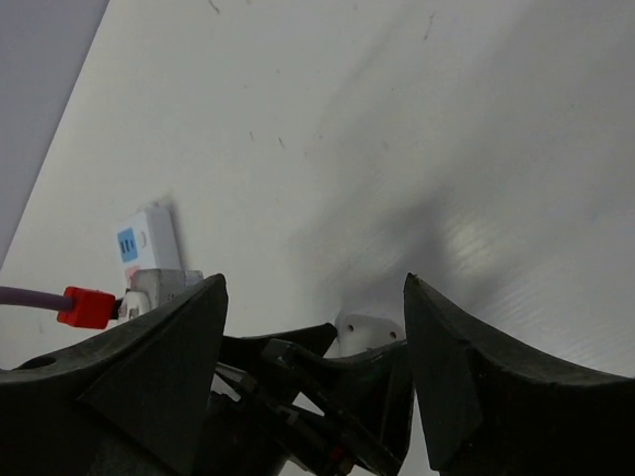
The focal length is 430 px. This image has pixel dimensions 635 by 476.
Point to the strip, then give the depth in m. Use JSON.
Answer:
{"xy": [145, 246], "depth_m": 0.459}

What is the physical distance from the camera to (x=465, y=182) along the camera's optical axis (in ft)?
0.916

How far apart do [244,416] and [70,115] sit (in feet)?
1.826

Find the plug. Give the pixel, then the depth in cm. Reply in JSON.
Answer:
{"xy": [366, 329], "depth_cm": 33.5}

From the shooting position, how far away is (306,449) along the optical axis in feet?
0.755

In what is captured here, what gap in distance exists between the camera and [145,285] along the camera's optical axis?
19.9 centimetres

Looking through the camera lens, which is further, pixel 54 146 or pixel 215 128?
pixel 54 146

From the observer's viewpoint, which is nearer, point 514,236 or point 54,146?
point 514,236

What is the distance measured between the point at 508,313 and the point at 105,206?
0.502 metres

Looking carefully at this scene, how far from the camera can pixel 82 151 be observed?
1.936 ft

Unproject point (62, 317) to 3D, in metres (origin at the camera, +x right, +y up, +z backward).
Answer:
(-0.123, -0.039, -0.209)

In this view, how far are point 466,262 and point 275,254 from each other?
172 millimetres

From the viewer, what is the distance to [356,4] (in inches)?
12.50

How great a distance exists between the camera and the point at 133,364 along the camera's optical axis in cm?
8.1

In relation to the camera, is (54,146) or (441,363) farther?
(54,146)

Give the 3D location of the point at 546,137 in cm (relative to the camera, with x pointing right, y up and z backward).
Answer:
(13.5, 5.9, -24.8)

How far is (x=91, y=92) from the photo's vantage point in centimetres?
56.3

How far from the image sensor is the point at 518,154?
0.846 feet

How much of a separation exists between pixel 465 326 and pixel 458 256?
199mm
